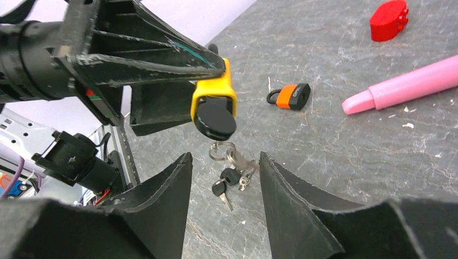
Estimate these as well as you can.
(1) If the picture were mirrored horizontally, on which side of the red block at [388, 21] would the key at [231, 175] show up, left or right?
Solution: right
(2) Would turning the camera to the left make the red block at [388, 21] drift toward the edge of the frame?
Solution: yes
